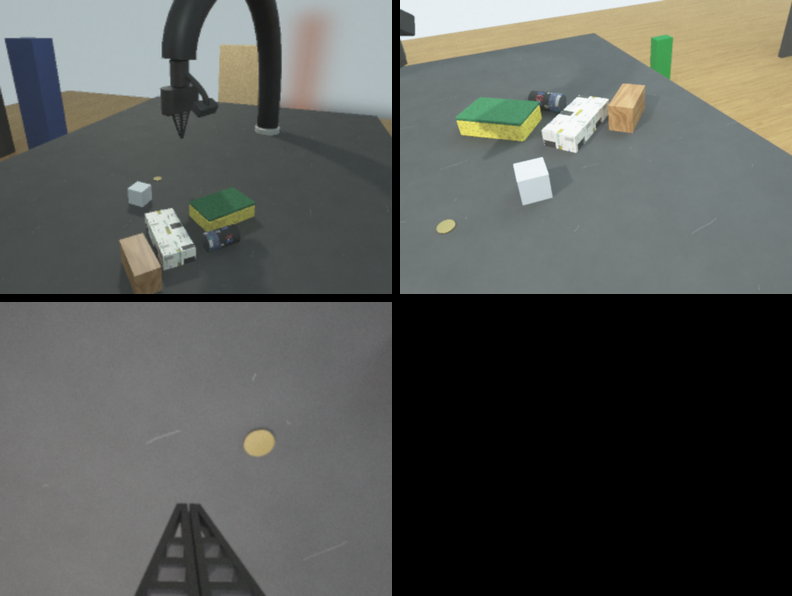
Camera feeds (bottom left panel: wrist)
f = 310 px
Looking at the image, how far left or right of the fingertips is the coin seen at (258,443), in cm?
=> Right: 5.7 cm.
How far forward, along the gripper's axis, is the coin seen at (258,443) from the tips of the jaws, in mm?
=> 105 mm.
